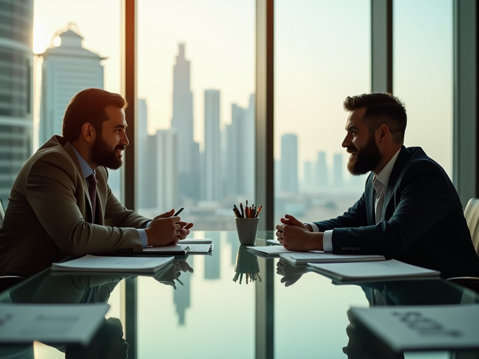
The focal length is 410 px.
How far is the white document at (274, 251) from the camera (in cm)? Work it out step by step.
Edge pixels: (246, 247), (296, 251)
Physical size: about 17.9 cm
Apparent size = sqrt((296 - 246)^2 + (251 - 247)^2) = 50 px
Distance from the camera = focal length * physical size / apparent size = 410 * 17.9 / 50 = 146.8 cm
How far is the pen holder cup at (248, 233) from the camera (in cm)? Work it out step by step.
Edge pixels: (246, 217), (246, 245)
Physical size: about 11.5 cm
Apparent size = 245 - 217 = 28 px
Distance from the camera = focal length * physical size / apparent size = 410 * 11.5 / 28 = 168.4 cm
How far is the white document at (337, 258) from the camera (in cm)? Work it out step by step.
Edge pixels: (286, 260), (382, 255)
Physical size: about 29.2 cm
Apparent size = sqrt((382 - 286)^2 + (260 - 255)^2) = 96 px
Distance from the camera = focal length * physical size / apparent size = 410 * 29.2 / 96 = 124.7 cm
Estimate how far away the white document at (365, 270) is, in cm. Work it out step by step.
Edge pixels: (308, 263), (439, 274)
Physical size: about 33.5 cm
Apparent size = sqrt((439 - 308)^2 + (274 - 263)^2) = 131 px
Distance from the camera = focal length * physical size / apparent size = 410 * 33.5 / 131 = 104.8 cm
